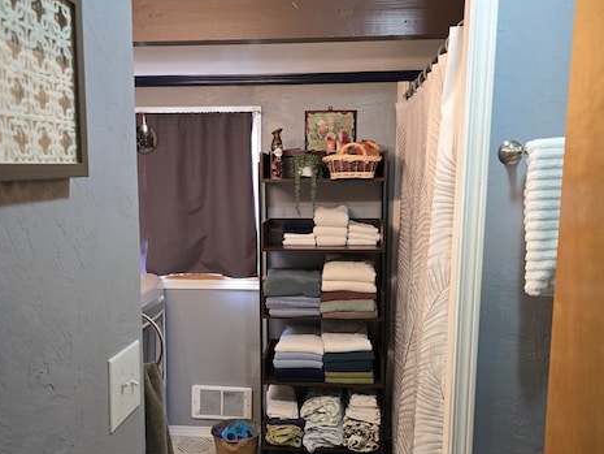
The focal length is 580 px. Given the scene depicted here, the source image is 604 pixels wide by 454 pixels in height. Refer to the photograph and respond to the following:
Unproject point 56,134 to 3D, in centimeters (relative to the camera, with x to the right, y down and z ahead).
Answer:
(-30, -11, 71)

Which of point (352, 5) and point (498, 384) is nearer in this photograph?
point (498, 384)

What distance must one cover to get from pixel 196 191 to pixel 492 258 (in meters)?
2.19

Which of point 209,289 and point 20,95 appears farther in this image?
point 209,289

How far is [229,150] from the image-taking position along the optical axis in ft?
11.0

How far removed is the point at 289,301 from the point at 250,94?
1.20 meters

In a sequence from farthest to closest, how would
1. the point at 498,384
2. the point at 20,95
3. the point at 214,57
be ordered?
the point at 214,57
the point at 498,384
the point at 20,95

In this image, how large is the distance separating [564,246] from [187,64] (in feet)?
8.46

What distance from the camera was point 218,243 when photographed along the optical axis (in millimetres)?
3387

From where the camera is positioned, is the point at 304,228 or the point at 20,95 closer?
the point at 20,95

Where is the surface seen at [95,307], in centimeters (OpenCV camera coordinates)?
(-31, 12, 85)

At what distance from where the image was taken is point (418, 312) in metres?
2.01

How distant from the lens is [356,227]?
3.02 metres

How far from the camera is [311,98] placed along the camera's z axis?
3312mm

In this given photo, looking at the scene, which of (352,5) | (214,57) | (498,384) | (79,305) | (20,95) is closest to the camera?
(20,95)

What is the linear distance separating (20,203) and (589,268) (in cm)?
78

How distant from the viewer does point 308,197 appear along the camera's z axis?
326cm

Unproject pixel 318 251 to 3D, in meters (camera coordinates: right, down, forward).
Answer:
(0.09, 0.13, 2.99)

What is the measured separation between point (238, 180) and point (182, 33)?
1.16 metres

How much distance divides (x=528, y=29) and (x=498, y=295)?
661mm

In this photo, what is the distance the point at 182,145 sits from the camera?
3350 mm

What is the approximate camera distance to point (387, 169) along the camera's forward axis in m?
3.01

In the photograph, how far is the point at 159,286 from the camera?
3.31 meters
